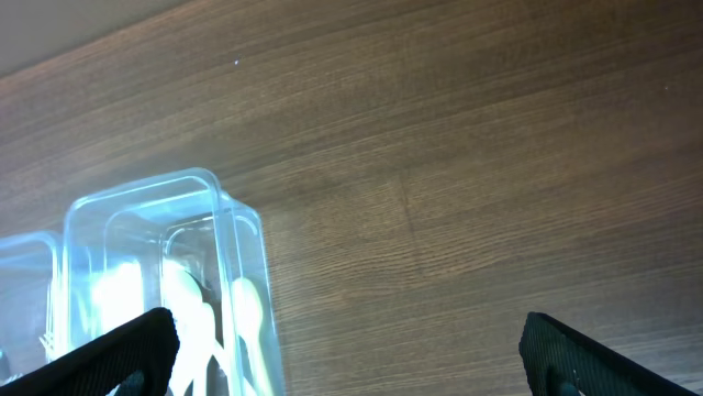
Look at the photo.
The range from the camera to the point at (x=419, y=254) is 0.319 meters.
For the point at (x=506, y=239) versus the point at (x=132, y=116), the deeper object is the point at (x=132, y=116).
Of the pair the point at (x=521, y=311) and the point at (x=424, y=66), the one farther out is the point at (x=424, y=66).
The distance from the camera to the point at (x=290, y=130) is 0.366 meters.
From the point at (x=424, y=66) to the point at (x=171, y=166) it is 0.284 meters.
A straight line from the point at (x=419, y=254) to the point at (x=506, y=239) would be 0.077 meters long.
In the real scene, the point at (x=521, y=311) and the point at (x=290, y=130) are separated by 0.270 meters, point to point.
